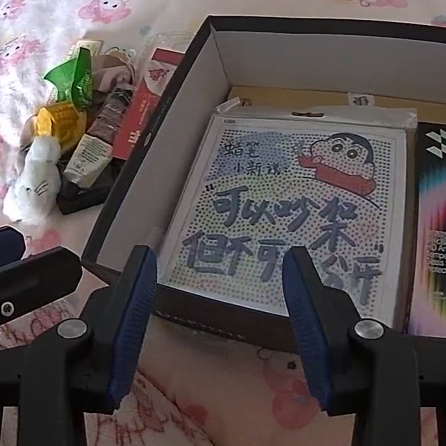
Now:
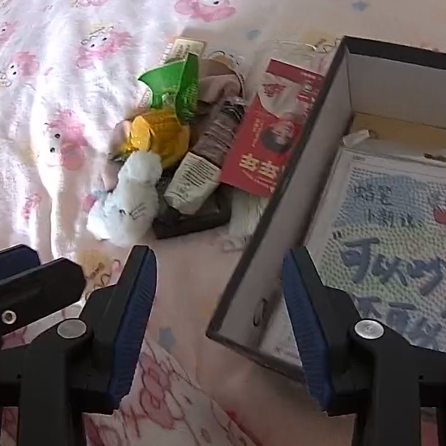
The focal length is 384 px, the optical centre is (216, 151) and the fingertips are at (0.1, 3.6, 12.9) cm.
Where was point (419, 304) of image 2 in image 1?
[288, 239]
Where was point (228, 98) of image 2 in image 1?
[119, 85]
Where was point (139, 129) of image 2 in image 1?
[43, 120]
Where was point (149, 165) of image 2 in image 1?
[49, 147]
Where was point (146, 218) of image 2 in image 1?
[49, 194]
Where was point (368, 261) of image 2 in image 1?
[238, 207]
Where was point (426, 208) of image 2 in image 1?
[291, 156]
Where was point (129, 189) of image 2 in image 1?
[32, 169]
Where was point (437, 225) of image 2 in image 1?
[302, 169]
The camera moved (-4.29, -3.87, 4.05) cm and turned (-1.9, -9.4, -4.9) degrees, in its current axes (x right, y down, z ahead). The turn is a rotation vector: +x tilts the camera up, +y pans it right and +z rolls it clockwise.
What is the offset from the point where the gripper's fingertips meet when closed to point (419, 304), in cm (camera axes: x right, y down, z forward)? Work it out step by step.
In image 1: (288, 239)
Lens distortion: too large to triangulate
Depth by eye: about 20.3 cm
Right of the camera: about 12.7 cm
Down from the camera: about 9.6 cm
From the fingertips = (right, down, depth) - fingertips = (12.7, 9.6, 20.3) - (0.1, 3.6, 12.9) = (12.6, 6.0, 7.4) cm
Is that point where the fingertips would close? no
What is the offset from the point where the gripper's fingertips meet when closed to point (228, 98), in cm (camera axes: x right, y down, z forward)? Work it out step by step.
In image 1: (119, 85)
Lens distortion: too large to triangulate
Depth by eye: about 37.0 cm
Right of the camera = (x - centre x) * depth / focal length = (228 - 216) * 37.0 / 384 = 1.2 cm
Down from the camera = (y - centre y) * depth / focal length = (98 - 151) * 37.0 / 384 = -5.1 cm
From the fingertips = (right, down, depth) - fingertips = (1.2, -5.1, 37.0) - (0.1, 3.6, 12.9) = (1.1, -8.7, 24.1) cm
Is that point where the fingertips would close? no
